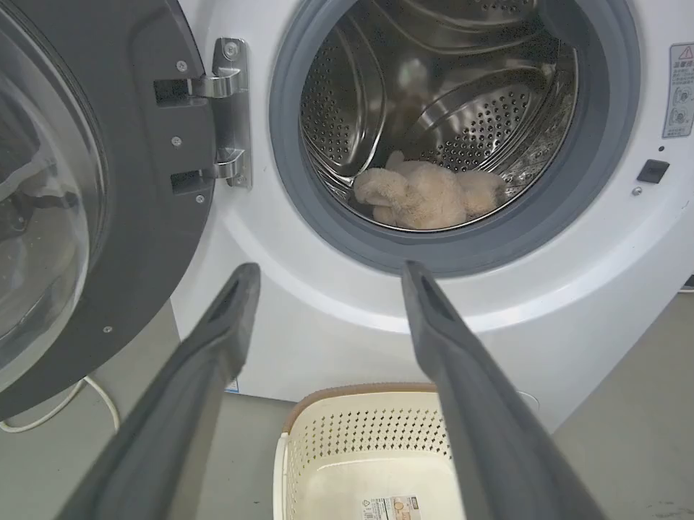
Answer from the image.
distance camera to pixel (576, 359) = 47.1 centimetres.
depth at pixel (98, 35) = 21.3 centimetres.
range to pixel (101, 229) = 27.7 centimetres.
